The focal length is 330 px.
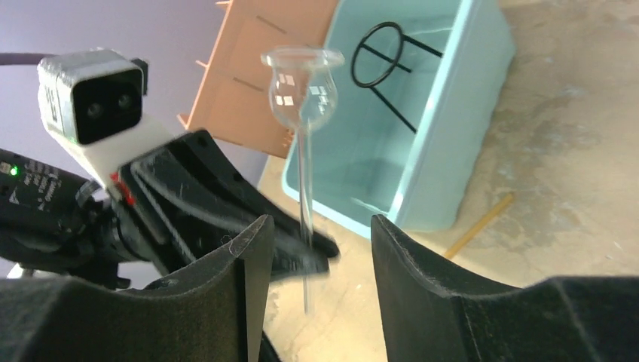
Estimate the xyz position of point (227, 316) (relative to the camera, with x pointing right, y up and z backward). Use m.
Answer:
(-0.024, -0.031, -0.079)

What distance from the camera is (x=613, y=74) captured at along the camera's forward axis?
31.4cm

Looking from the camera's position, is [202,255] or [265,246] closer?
[265,246]

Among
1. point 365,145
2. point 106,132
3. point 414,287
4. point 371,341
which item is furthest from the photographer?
point 365,145

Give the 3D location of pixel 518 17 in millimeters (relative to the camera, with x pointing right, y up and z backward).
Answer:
(236, 206, -395)

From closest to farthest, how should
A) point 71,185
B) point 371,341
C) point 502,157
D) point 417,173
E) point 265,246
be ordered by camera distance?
1. point 265,246
2. point 71,185
3. point 417,173
4. point 502,157
5. point 371,341

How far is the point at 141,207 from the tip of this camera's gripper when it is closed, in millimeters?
108

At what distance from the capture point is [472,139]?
1.209 feet

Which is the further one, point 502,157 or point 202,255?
point 502,157

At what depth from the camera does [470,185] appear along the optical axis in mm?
402

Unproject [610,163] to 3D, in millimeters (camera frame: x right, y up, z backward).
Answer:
(266, 22, -302)

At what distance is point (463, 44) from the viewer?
0.289 meters

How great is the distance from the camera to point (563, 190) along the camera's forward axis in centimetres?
32.6

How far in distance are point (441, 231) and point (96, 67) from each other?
0.385 metres

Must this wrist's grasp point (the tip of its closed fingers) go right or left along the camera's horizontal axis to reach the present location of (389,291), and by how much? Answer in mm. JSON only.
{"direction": "right", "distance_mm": 23}

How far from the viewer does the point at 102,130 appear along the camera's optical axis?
18.4cm

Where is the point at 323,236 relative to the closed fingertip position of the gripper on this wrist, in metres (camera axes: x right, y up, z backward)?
(0.000, -0.015, -0.048)

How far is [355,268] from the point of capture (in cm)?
51.7

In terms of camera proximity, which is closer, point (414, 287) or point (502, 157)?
point (414, 287)

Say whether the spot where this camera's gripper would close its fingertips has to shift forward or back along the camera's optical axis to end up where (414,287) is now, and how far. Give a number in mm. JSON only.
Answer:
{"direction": "back", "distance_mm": 73}

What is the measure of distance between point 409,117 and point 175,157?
374 mm

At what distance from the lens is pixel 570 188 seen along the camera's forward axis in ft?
1.055

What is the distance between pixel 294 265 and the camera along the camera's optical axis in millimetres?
192

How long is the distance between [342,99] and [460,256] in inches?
10.38

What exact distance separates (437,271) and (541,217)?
1.051 ft

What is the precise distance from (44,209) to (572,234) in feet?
1.415

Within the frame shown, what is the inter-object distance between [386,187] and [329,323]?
24.2cm
